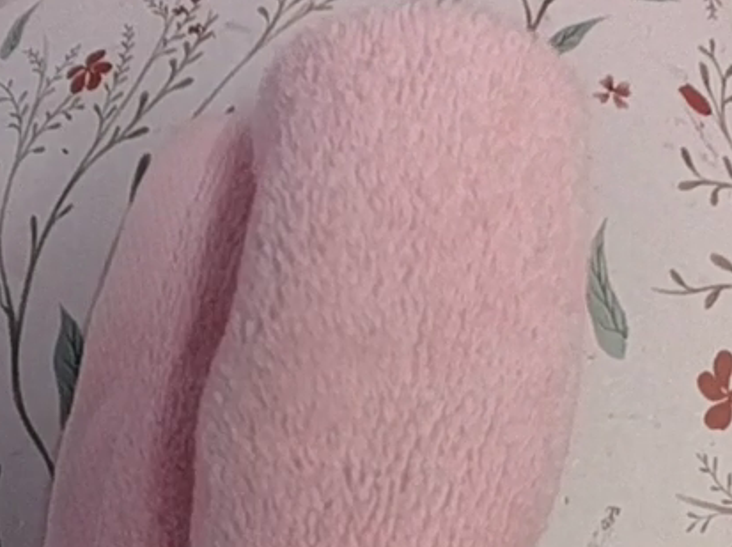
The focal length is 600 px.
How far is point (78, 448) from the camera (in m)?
0.103
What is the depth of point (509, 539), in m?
0.075
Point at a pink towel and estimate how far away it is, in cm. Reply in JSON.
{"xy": [387, 408], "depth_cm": 7.1}
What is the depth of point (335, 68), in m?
0.075
